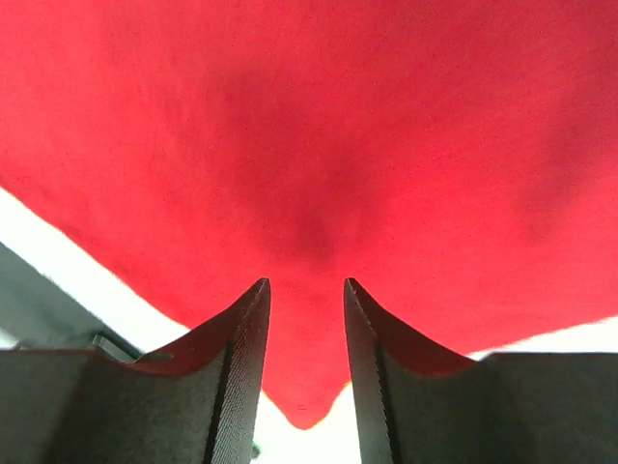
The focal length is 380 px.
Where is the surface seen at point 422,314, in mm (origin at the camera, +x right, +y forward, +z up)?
(56, 188, -39)

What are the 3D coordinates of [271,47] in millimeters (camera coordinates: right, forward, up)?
(-12, 121, 60)

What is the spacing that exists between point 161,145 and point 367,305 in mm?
106

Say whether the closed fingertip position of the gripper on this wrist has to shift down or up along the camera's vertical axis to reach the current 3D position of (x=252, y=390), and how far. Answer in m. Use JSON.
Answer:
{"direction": "down", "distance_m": 0.022}

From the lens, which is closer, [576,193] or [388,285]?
[576,193]

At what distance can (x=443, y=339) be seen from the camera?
0.197 meters

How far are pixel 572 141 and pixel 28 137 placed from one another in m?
0.216

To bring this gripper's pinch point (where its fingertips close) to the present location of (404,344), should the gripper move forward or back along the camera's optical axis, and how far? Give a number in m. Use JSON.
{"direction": "back", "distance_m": 0.067}

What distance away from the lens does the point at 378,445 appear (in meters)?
0.072

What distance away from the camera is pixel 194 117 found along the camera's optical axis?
0.143 m

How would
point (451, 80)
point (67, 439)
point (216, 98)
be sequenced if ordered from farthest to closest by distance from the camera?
point (216, 98) > point (451, 80) > point (67, 439)

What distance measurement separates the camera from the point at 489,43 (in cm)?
10.6

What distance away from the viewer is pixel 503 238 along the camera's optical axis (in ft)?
0.486

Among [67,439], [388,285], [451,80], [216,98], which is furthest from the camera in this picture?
[388,285]

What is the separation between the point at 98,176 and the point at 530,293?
201 millimetres

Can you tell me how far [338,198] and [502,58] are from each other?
7.3 centimetres

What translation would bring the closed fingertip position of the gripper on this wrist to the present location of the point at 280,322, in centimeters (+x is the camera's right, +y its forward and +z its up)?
(-1.5, 7.0, -3.0)

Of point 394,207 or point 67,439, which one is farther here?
point 394,207

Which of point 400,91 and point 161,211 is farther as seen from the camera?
point 161,211

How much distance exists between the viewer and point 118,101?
0.145m

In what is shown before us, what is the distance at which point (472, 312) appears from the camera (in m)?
0.179

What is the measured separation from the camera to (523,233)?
0.145 meters

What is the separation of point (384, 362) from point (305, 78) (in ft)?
0.308

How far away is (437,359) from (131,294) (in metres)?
0.215

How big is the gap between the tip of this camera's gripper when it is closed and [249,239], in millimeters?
45

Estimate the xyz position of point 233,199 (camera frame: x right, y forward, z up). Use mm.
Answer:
(-33, 167, 16)

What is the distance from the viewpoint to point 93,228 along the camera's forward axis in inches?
7.90
